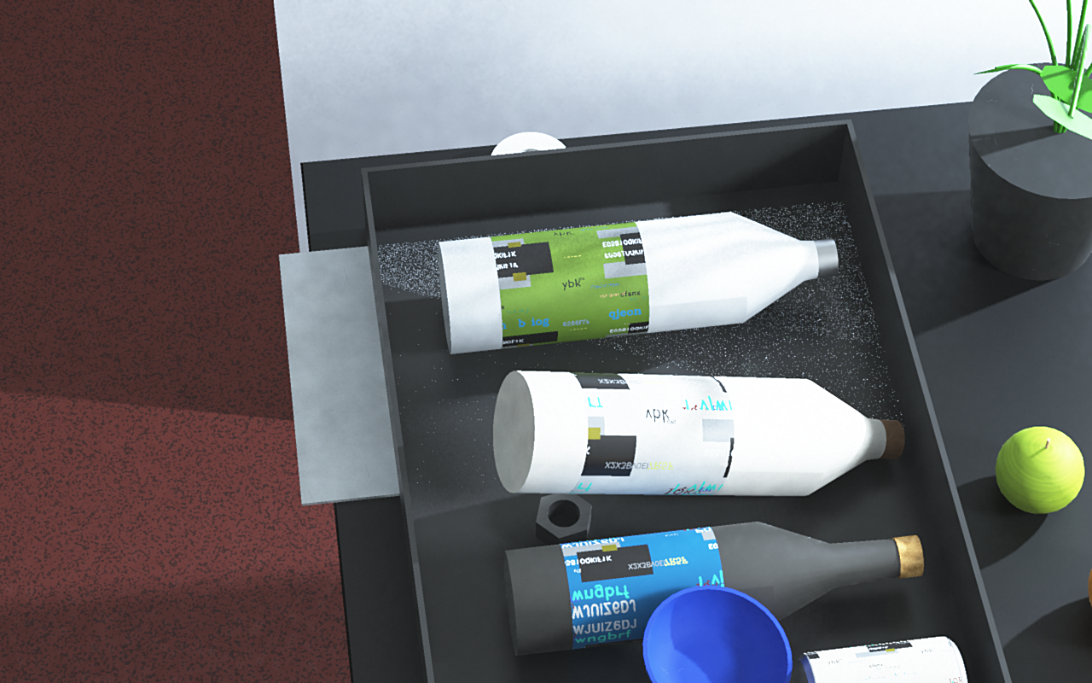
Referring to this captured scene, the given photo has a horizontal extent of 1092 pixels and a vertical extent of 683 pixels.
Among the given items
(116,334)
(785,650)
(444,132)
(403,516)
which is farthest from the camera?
(116,334)

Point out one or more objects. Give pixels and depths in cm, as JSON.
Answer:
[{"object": "bottle", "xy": [668, 563], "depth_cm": 181.8}]

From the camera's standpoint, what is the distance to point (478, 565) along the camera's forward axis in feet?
6.25

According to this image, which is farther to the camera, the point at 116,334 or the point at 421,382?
the point at 116,334

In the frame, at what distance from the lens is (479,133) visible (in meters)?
2.56

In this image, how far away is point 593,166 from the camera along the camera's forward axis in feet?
6.80

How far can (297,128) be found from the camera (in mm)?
2520

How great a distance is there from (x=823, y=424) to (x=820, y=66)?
0.75 metres

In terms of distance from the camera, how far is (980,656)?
5.996ft

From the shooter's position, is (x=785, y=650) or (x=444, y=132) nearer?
(x=785, y=650)

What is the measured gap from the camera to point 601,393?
6.010 ft

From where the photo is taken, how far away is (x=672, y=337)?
2033 millimetres

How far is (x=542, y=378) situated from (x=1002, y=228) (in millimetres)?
433

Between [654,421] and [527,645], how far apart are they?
0.603 feet

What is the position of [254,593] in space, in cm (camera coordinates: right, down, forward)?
(-31.8, 27.5, 278.7)

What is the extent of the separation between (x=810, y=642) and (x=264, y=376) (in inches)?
48.21

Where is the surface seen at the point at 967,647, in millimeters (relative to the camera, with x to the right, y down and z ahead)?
(307, 223, 1864)

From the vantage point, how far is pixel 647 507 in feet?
6.35
